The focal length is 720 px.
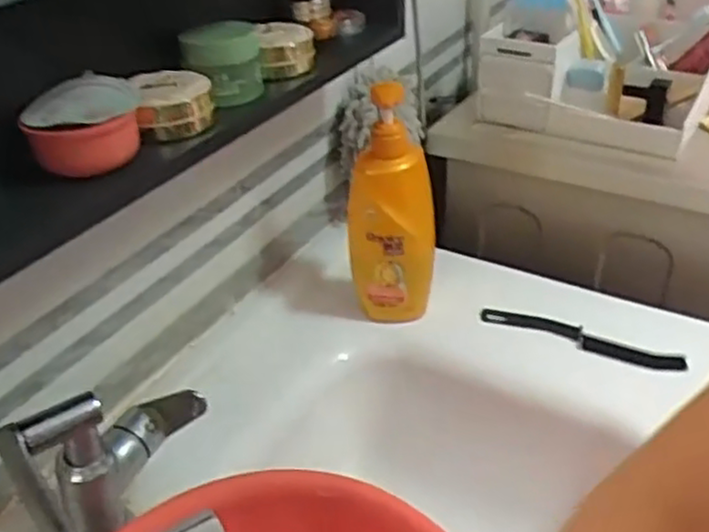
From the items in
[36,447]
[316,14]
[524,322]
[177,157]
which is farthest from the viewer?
[524,322]

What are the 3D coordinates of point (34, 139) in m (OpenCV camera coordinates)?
(-0.200, -0.079, 0.450)

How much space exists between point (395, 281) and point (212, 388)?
21.6 cm

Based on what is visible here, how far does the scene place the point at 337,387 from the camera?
2.442ft

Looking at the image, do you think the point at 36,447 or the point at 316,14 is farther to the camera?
the point at 316,14

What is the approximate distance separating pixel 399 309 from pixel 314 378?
0.12 meters

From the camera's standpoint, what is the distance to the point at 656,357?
722 millimetres

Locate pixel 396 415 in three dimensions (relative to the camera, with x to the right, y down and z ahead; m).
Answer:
(0.043, 0.153, 0.734)

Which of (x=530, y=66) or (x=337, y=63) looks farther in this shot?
(x=530, y=66)

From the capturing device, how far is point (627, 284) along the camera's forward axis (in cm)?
87.3

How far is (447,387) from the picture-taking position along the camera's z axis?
2.450ft

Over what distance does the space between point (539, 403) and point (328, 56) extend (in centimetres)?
39.7

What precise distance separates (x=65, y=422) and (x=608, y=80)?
0.70m

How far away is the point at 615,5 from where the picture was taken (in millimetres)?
1062

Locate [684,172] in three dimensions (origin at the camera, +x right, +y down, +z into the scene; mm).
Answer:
(374, -106, 815)

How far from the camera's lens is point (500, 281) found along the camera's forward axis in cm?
82.7

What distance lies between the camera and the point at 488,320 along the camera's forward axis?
0.79 metres

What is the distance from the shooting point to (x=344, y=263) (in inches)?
34.28

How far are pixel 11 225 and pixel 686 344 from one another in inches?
24.50

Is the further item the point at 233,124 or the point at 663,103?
the point at 663,103

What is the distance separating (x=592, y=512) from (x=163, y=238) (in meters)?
0.44

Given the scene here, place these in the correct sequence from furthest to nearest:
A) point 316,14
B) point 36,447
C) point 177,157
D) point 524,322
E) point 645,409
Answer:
point 524,322 → point 645,409 → point 316,14 → point 177,157 → point 36,447

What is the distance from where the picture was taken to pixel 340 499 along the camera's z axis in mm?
525
